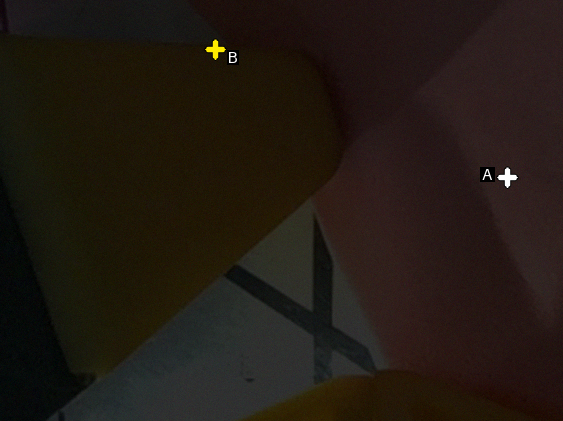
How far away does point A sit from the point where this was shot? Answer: The camera is 8.1 centimetres from point A.
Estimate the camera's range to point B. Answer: 8.7 centimetres from the camera.
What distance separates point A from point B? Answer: My estimate is 3.4 centimetres.
